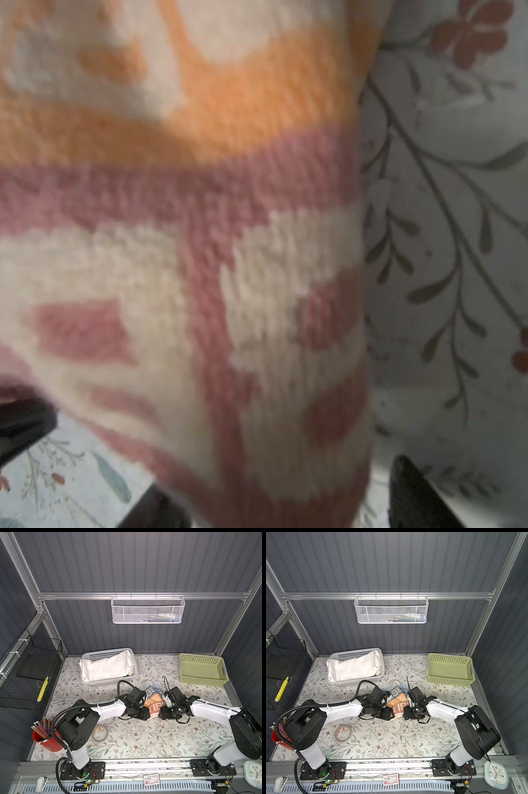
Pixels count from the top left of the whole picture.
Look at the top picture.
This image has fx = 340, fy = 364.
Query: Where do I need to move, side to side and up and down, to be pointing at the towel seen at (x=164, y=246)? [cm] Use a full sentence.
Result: Relative to where the gripper currently aims, the towel seen at (x=164, y=246) lies 1.7 cm to the left and 7.0 cm up.
